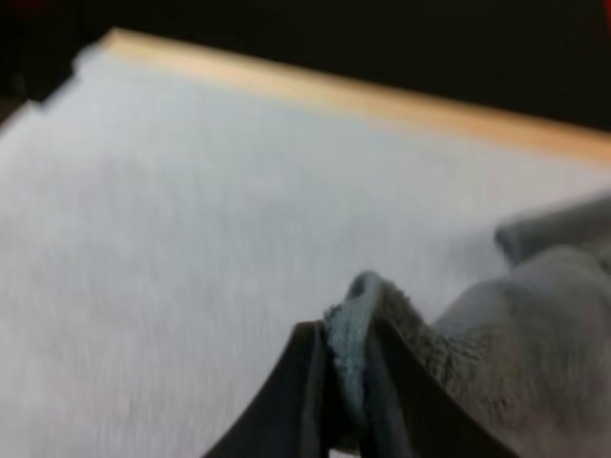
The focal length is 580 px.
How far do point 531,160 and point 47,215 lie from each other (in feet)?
1.498

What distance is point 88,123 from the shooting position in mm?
641

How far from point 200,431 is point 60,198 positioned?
0.292 meters

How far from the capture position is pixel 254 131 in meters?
0.596

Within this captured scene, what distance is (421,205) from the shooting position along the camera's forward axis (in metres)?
0.510

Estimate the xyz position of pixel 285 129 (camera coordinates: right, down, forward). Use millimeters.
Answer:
(-27, -111, 591)

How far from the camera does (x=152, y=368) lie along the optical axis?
0.456m

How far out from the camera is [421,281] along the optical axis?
0.467 m

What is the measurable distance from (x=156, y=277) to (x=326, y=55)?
1.048ft

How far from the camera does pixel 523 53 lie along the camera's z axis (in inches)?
24.33

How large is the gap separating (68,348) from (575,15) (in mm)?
616

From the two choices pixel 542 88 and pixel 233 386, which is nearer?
pixel 233 386

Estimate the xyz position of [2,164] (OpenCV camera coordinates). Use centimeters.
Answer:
(-32.9, -7.8, 62.2)

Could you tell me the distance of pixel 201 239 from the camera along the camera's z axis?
0.525 metres

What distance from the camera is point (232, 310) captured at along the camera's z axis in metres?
0.477

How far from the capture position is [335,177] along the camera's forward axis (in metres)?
0.544

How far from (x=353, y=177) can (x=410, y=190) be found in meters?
0.054

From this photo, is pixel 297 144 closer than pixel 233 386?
No

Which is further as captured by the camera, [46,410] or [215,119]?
[215,119]

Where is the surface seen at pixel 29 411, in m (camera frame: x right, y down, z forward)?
(-0.217, 0.133, 0.449)

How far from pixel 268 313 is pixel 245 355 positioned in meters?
0.039
